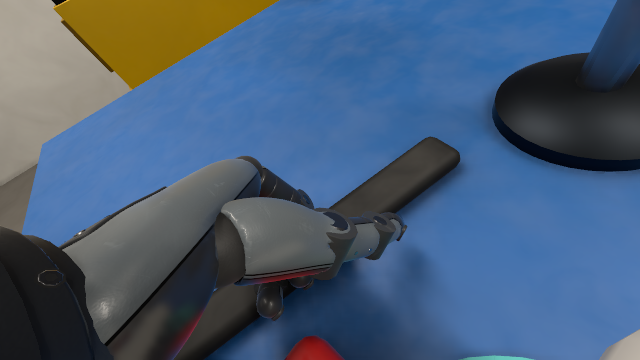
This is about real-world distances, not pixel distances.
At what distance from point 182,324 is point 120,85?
3133mm

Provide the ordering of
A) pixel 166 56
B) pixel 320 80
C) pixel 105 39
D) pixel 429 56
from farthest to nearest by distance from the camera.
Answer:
pixel 166 56 > pixel 105 39 > pixel 320 80 > pixel 429 56

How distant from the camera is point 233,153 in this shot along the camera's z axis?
1.004ft

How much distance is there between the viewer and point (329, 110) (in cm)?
30.2

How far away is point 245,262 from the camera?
82 millimetres

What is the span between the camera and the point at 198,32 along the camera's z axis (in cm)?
83.5

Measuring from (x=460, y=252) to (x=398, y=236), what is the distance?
0.178ft

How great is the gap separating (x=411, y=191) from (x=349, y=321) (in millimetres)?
99

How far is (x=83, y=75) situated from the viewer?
2244 mm

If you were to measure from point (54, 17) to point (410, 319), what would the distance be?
3.070 m

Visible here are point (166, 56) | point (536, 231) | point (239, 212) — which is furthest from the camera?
point (166, 56)

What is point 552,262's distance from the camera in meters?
0.153

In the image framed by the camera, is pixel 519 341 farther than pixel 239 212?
Yes

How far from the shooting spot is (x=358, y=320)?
0.539ft

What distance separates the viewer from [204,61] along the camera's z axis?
512 mm

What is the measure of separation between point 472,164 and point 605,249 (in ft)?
0.291

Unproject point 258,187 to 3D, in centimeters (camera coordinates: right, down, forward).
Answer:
(-2.8, 0.3, 11.8)

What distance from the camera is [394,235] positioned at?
142mm

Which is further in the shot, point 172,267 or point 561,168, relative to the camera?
point 561,168

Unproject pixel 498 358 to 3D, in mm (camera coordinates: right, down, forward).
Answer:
(91, 91, 133)

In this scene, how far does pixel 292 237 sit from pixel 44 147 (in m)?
0.651

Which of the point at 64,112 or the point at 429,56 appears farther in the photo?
the point at 64,112

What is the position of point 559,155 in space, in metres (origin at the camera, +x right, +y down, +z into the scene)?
(0.167, -0.017, 0.180)
